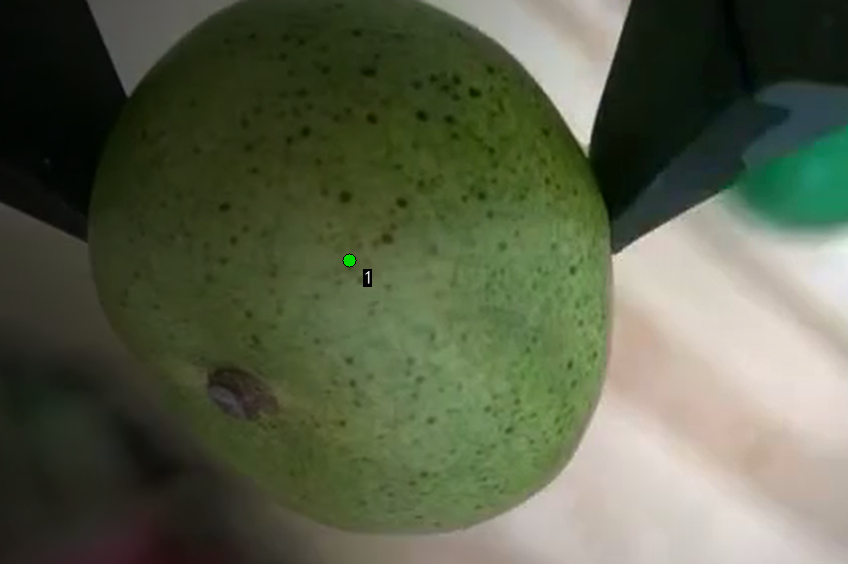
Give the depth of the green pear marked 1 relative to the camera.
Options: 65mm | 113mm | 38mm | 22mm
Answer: 65mm
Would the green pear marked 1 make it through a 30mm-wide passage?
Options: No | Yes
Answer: No
